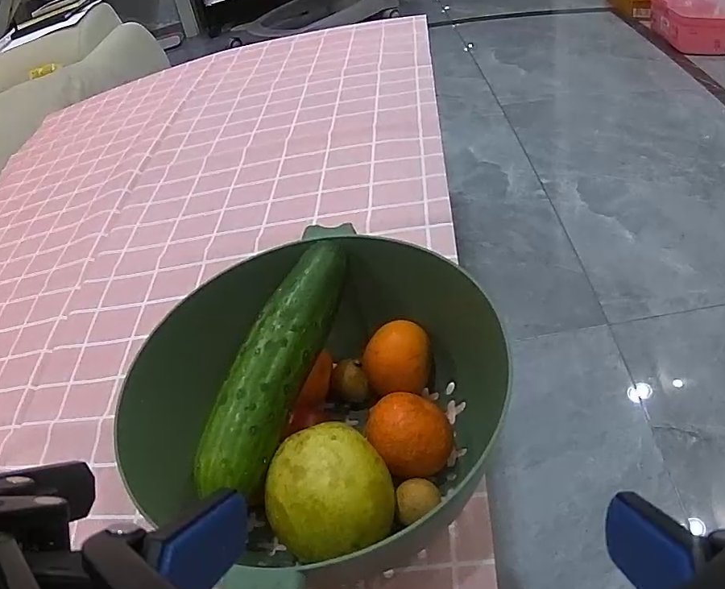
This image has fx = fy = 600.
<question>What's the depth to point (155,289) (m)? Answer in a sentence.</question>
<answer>It's roughly 0.49 m from the lens.</answer>
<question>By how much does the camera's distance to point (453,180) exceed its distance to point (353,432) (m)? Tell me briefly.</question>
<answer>0.98 m.</answer>
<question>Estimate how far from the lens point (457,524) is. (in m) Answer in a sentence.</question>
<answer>Point (457,524) sits about 0.29 m away.</answer>
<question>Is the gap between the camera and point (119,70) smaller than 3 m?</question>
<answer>Yes.</answer>
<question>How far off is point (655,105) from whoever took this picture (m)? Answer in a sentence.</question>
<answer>It's 1.37 m away.</answer>
